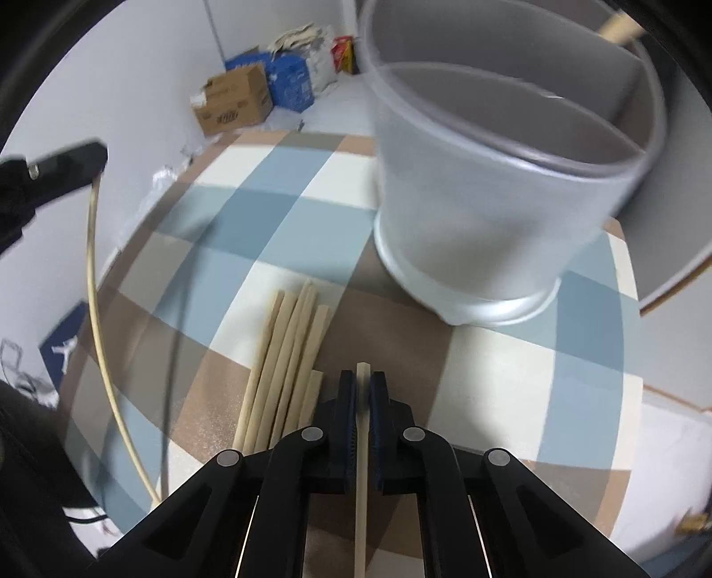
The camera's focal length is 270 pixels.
Input: Can you tell if the point at (344,422) is more than 200 millimeters away from the camera? (Y/N)
Output: N.
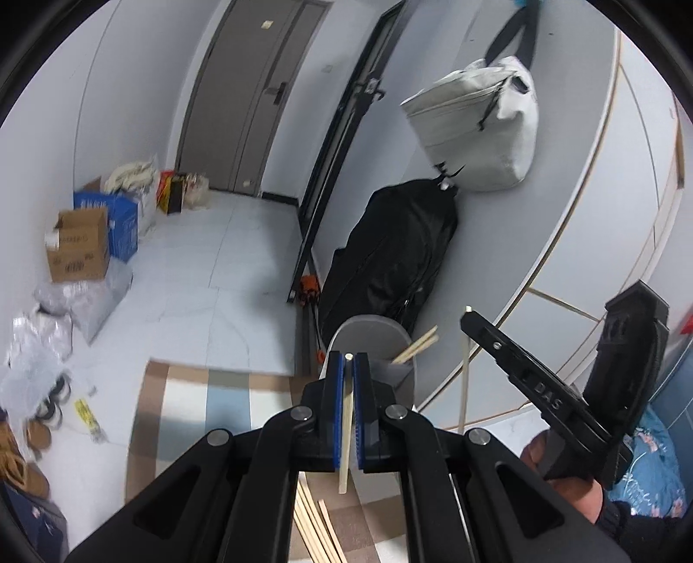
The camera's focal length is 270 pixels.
Input: Can you tell if the point at (386,75) is more than 2000 millimeters away from the camera? (Y/N)
Output: N.
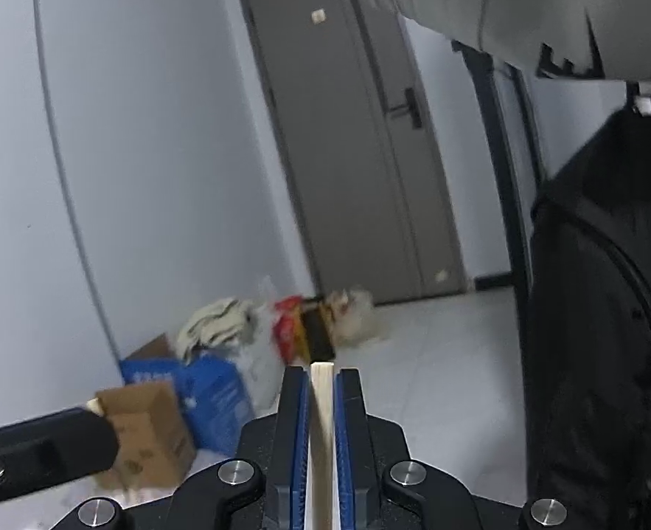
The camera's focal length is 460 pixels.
Input: Can you tell if the point at (650,2) is more than 70 millimeters away from the camera? (Y/N)
Output: Y.
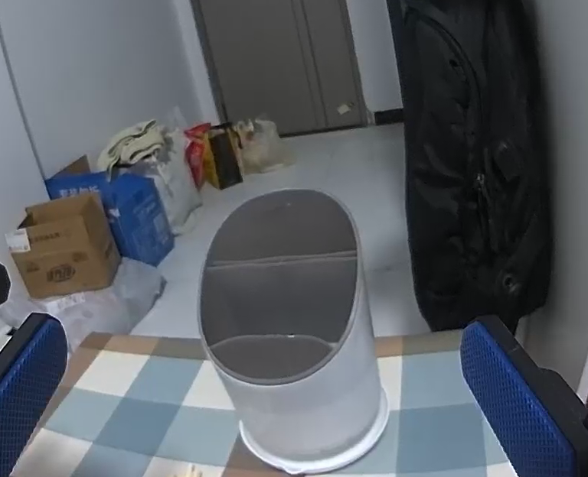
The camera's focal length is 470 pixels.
Input: Can you tell if the point at (164,416) is more than 300 millimeters away from the camera? (Y/N)
Output: Y.
